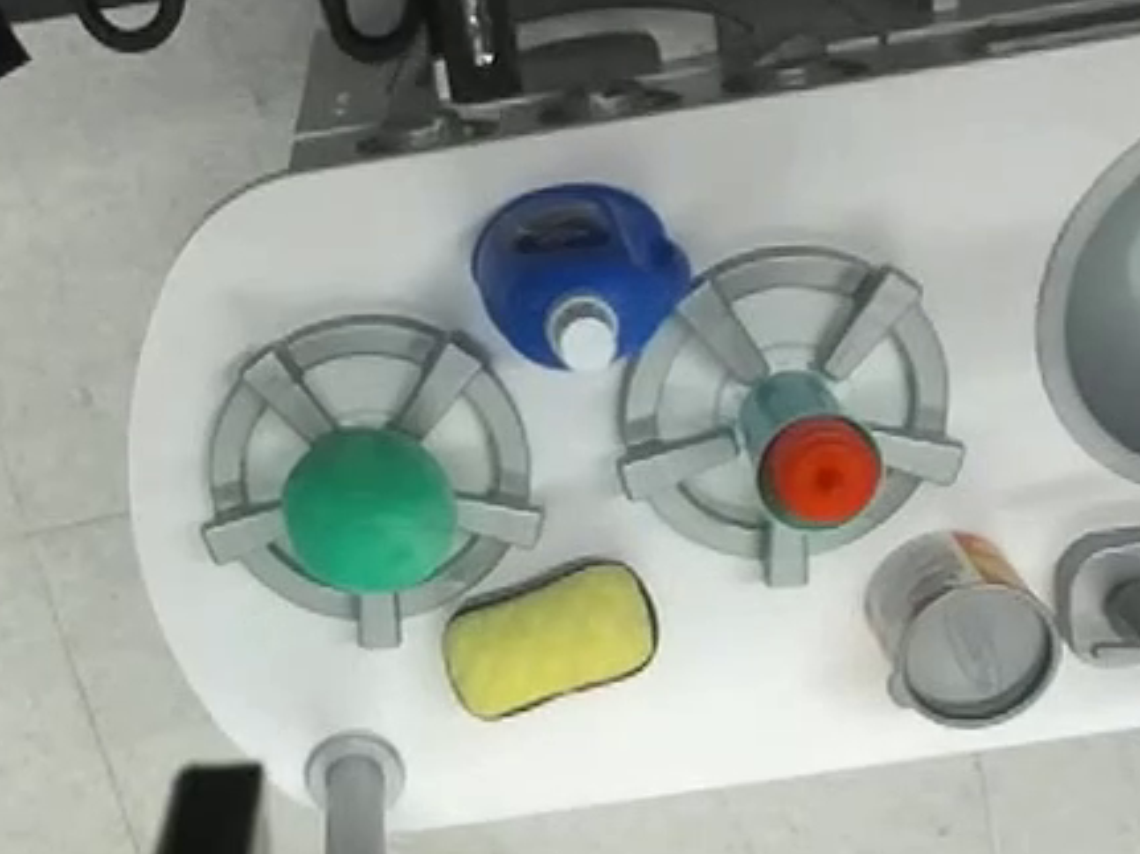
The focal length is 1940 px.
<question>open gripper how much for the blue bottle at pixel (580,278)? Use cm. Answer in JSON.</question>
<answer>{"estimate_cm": 7.9}</answer>
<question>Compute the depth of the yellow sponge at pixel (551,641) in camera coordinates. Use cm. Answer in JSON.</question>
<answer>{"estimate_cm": 82.5}</answer>
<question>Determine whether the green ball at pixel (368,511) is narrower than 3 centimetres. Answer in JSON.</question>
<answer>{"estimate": false}</answer>
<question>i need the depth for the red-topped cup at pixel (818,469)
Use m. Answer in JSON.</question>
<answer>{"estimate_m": 0.747}</answer>
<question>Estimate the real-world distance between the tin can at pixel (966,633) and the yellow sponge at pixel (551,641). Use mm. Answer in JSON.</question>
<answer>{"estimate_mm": 174}</answer>
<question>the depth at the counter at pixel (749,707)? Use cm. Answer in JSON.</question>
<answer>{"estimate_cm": 86.8}</answer>
